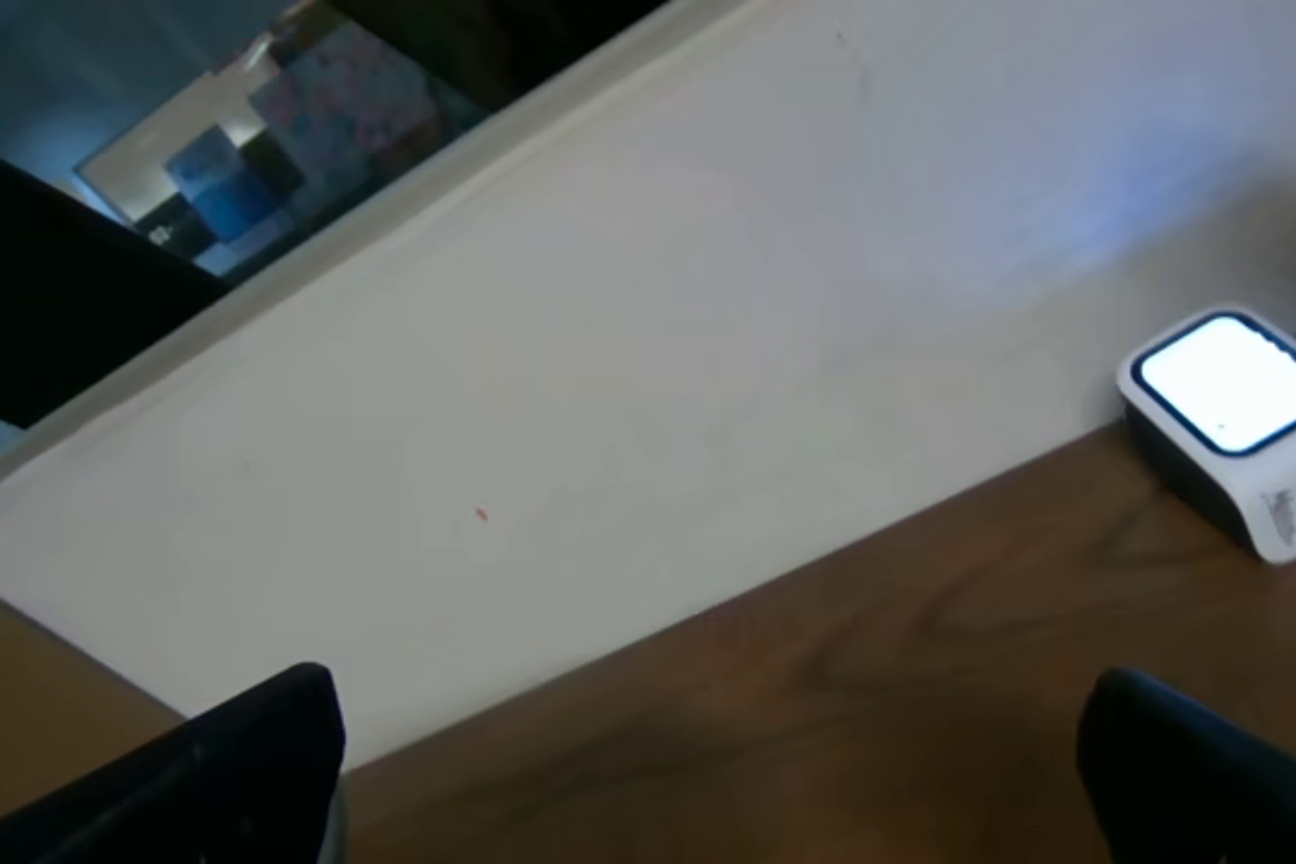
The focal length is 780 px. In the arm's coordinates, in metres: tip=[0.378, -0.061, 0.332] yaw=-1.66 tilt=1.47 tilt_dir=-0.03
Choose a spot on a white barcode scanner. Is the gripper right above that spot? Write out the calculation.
White barcode scanner: at (1266, 435)
Where the gripper would land: below the picture
Error right in the picture: about 0.191 m
Error up in the picture: about 0.274 m
Picture right, in the arm's axes = (cos(yaw), sin(yaw)) = (cos(-1.66), sin(-1.66)) = (-0.089, -0.996)
Picture up, in the arm's axes = (-sin(yaw), cos(yaw)) = (0.996, -0.089)
Move = error right * picture right + error up * picture up = 0.191 * (-0.089, -0.996) + 0.274 * (0.996, -0.089) = (0.256, -0.215) m
Goal = tip + move = (0.378, -0.061) + (0.256, -0.215) = (0.634, -0.276) m
Distance to move = sqrt(0.256^2 + (-0.215)^2) = 0.334 m
Lined up (within 0.02 m)? 0.334 >= 0.02, so no
